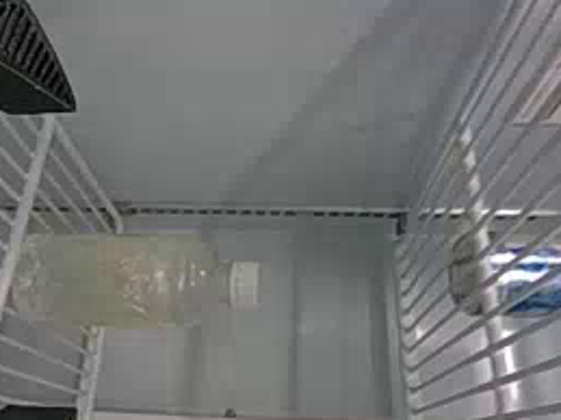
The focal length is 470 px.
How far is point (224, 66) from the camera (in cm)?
28.9
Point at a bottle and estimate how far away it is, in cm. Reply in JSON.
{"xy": [100, 280], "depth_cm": 28.5}
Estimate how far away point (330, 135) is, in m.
0.347
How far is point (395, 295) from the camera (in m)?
0.459
